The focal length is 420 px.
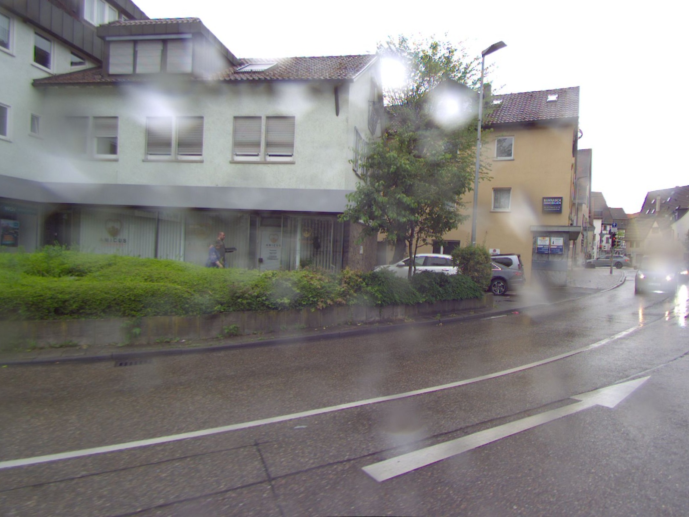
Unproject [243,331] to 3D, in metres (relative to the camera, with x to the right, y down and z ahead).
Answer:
(-1.94, 1.36, 8.32)

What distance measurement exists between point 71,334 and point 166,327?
1396 mm

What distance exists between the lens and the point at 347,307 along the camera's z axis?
9.50 metres

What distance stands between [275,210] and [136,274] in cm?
748

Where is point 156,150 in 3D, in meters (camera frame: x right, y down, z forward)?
(-6.52, -3.63, 15.32)

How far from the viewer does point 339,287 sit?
374 inches

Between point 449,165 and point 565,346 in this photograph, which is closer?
point 565,346

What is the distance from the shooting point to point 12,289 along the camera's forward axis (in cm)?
706

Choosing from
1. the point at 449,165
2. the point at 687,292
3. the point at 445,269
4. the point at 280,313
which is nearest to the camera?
the point at 280,313

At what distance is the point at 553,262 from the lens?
72.8ft

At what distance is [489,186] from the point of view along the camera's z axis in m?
23.9

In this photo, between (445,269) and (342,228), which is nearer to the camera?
(445,269)

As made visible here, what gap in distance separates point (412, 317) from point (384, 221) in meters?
2.38

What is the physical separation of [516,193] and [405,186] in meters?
14.7

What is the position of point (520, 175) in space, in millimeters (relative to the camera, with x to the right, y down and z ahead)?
(9857, -4477, 23052)

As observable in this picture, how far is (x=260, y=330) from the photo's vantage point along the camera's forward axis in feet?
27.8

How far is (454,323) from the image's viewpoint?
1168 centimetres

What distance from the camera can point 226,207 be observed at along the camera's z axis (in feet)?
48.4

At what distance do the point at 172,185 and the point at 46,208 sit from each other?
231 inches

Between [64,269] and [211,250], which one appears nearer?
[64,269]

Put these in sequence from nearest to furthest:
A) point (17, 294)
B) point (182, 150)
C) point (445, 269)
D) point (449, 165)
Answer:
point (17, 294) < point (449, 165) < point (445, 269) < point (182, 150)

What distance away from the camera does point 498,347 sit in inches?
922

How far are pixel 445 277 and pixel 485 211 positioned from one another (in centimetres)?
1374
